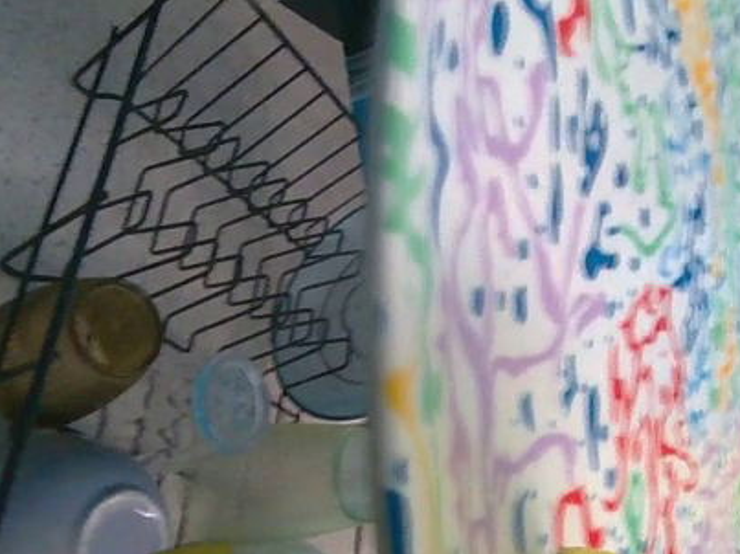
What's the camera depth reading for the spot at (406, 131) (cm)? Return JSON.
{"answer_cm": 6.2}

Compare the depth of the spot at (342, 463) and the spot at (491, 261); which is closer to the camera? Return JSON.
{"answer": "spot at (491, 261)"}

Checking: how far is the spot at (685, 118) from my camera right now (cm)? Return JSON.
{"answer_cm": 13.9}

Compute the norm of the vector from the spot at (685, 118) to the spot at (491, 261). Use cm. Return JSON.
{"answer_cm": 8.1}

